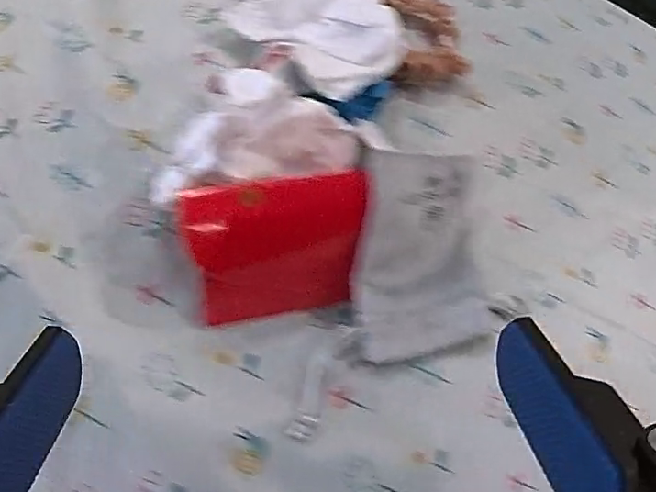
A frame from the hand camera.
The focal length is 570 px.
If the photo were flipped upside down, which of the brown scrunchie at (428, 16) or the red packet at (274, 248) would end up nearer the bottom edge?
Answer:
The brown scrunchie.
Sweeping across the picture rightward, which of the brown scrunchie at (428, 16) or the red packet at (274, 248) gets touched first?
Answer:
The red packet.
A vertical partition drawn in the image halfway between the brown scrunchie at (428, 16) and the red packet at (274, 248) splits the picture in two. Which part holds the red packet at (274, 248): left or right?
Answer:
Left.
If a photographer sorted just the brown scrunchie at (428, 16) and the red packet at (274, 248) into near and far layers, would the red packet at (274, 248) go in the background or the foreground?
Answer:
The foreground.
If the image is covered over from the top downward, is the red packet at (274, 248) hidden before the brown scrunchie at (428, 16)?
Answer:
No.
